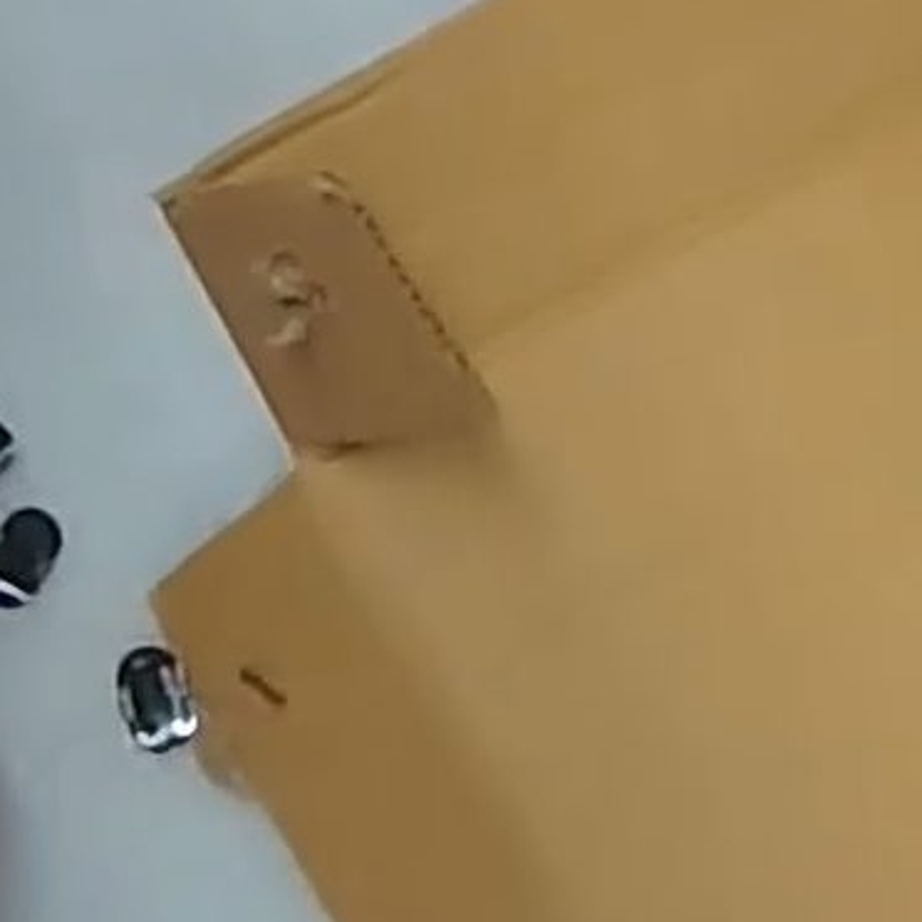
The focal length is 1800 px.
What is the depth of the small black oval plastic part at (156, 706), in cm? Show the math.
Edges: (134, 647), (172, 750)
Real size ≈ 2.1 cm
Size in pixels = √((172 − 134)² + (750 − 647)²) = 110 px
Distance = focal length × real size / size in pixels = 1800 × 2.1 / 110 = 34.4 cm
